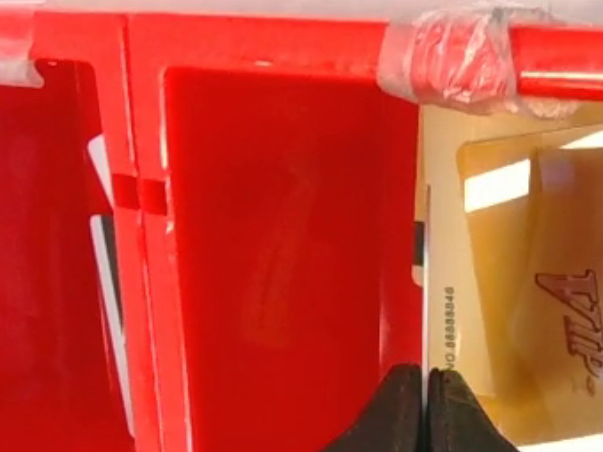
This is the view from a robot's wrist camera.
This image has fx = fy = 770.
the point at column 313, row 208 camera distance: 18.1 cm
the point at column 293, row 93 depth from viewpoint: 17.0 cm
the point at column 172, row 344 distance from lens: 16.1 cm
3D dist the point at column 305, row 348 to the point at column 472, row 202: 5.4 cm
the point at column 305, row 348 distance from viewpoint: 19.0 cm
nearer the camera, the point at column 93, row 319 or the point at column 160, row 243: the point at column 160, row 243
